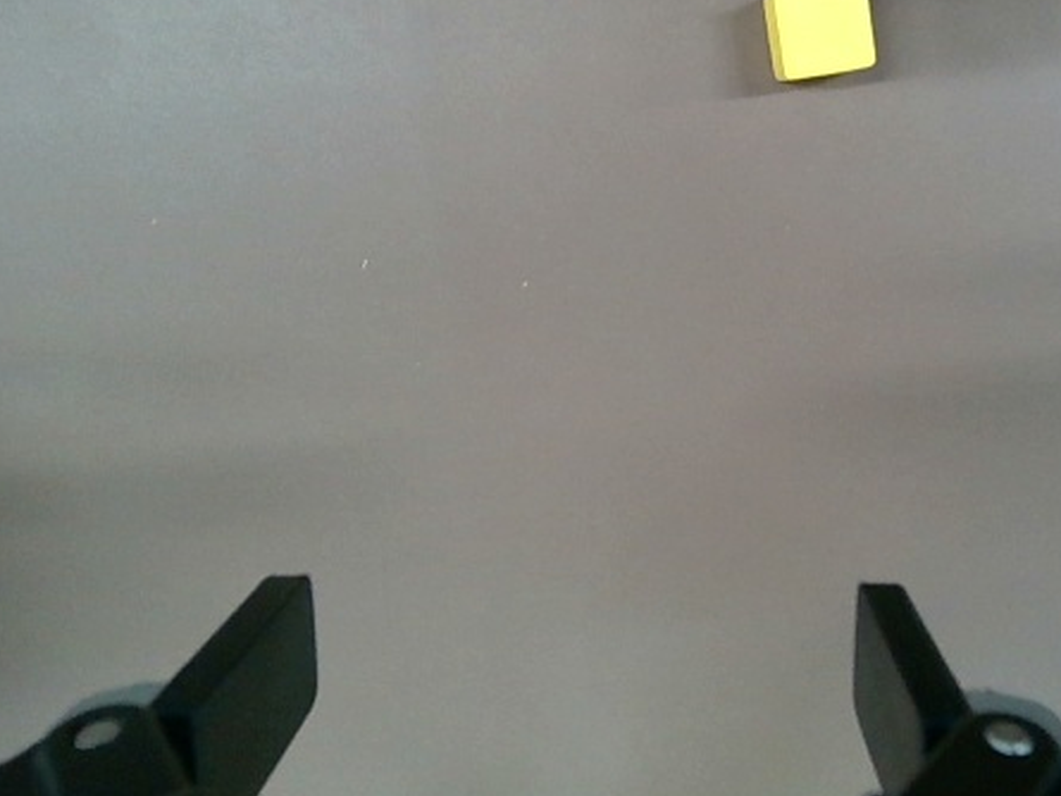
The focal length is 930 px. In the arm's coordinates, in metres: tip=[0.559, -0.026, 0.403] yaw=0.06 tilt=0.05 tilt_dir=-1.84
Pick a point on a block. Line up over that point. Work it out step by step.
Block: pixel (818, 29)
Going straight down, the gripper lands at: (639, 262)
Offset right in the picture ≈ 0.099 m
Offset up in the picture ≈ 0.132 m
Picture right, in the arm's axes = (cos(yaw), sin(yaw)) = (cos(0.06), sin(0.06)) = (0.998, 0.060)
Picture up, in the arm's axes = (-sin(yaw), cos(yaw)) = (-0.060, 0.998)
Move = offset right × picture right + offset up × picture up = 0.099 × (0.998, 0.060) + 0.132 × (-0.060, 0.998) = (0.091, 0.138) m
Target = tip + move = (0.559, -0.026) + (0.091, 0.138) = (0.650, 0.112) m
Length of the move = √(0.091² + 0.138²) = 0.165 m
Lined up before moving (within 0.02 m)? 0.165 ≥ 0.02, so no
